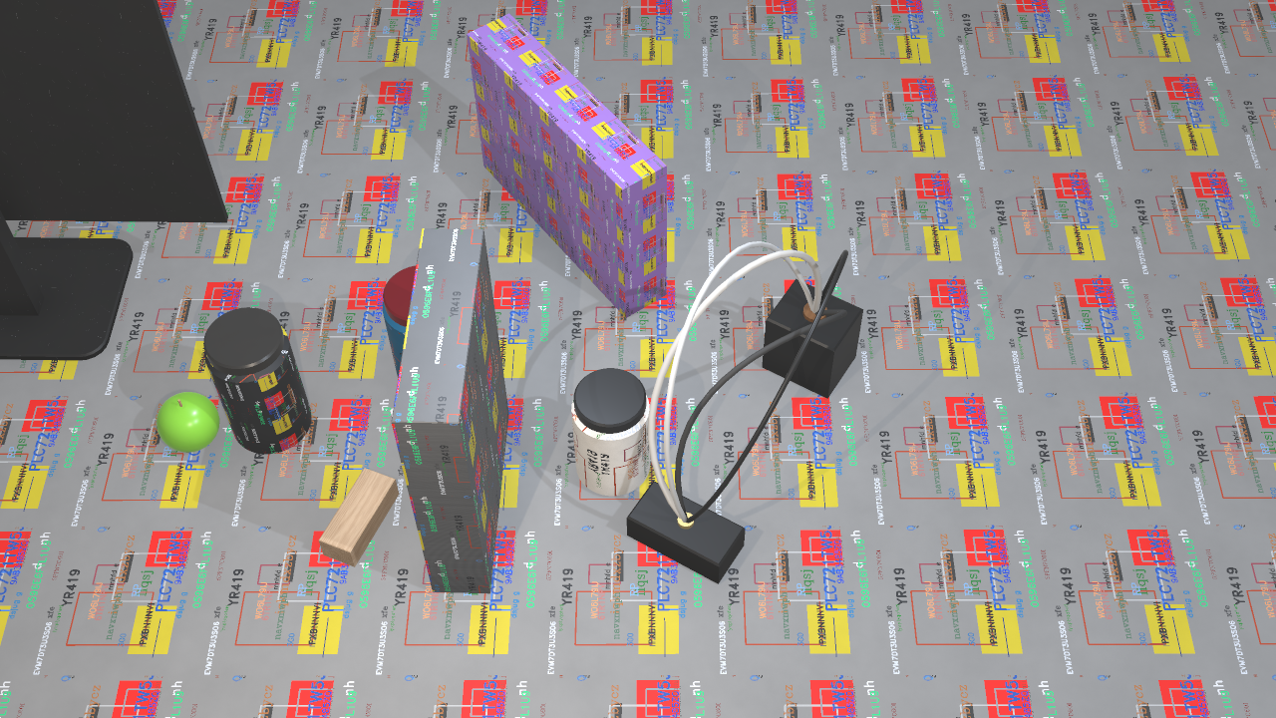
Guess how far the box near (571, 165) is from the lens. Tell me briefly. It's about 1.64 metres away.
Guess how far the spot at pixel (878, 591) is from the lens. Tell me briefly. It's about 1.52 metres away.
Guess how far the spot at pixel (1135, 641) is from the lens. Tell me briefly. It's about 1.48 metres away.
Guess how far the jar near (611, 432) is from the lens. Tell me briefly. It's about 1.50 metres away.
